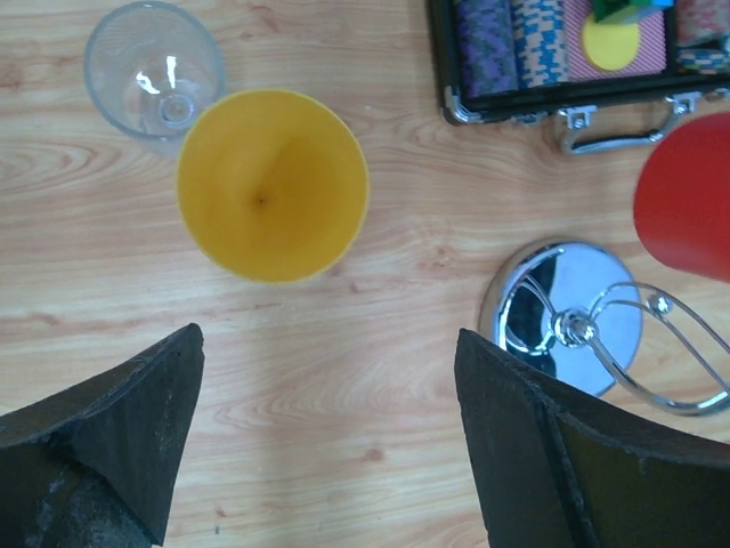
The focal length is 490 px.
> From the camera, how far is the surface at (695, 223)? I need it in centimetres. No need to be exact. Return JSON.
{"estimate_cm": 21}
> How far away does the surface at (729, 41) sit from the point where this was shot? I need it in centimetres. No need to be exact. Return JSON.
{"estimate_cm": 43}
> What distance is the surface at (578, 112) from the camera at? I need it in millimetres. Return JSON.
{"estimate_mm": 385}
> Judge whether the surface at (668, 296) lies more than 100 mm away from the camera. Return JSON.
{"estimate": true}
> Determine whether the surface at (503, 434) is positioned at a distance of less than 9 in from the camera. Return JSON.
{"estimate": true}
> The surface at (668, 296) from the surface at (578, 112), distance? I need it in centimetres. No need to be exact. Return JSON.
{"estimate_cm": 16}
